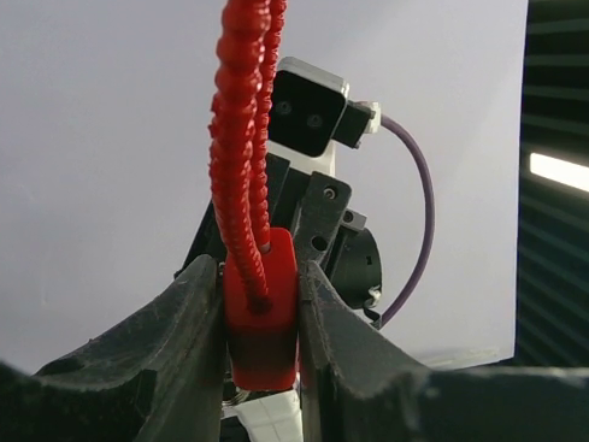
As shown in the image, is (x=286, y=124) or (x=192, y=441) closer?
(x=192, y=441)

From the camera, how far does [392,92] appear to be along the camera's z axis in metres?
0.826

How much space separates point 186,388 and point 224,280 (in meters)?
0.044

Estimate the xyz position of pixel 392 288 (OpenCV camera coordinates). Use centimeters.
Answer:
(17.4, 12.0, 94.5)

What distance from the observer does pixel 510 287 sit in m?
1.013

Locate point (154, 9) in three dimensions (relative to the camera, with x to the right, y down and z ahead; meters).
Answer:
(-0.191, -0.289, 0.696)

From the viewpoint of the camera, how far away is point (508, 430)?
0.032 m

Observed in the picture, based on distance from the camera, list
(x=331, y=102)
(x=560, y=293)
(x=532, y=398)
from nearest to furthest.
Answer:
(x=532, y=398) → (x=331, y=102) → (x=560, y=293)

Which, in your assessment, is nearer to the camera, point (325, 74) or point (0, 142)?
point (325, 74)

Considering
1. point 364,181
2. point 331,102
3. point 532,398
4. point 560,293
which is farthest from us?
point 560,293

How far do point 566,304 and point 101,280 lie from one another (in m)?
2.789

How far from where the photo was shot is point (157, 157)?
0.755m

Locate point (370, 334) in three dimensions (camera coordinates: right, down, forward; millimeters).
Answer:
(13, 19, 90)

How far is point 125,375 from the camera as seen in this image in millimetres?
68

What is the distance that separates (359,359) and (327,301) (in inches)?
1.13

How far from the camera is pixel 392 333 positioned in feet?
3.212

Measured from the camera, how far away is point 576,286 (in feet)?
9.198

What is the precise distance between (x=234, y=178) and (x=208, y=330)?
36mm

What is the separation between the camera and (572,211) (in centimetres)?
272.8

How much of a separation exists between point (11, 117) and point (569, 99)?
2.568m

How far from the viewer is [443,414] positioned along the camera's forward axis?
0.032m

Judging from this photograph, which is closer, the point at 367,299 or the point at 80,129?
the point at 367,299

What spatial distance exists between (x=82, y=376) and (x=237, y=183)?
0.130 ft
